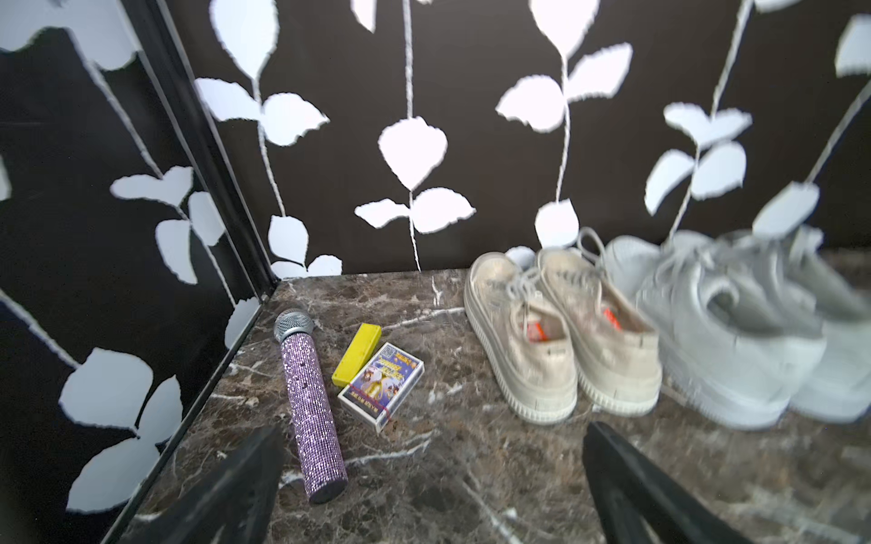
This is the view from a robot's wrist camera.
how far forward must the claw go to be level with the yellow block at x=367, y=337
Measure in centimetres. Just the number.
27.2
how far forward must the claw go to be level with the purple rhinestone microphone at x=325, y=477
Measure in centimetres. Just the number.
9.8
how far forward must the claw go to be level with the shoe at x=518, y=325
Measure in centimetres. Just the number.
21.2
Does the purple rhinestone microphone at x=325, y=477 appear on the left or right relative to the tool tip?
left
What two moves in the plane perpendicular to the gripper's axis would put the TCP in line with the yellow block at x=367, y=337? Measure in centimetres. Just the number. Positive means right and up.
-8.2, -18.7
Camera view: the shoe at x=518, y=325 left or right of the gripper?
right
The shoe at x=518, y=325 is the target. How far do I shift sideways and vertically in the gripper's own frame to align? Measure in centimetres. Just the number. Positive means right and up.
10.1, -12.3
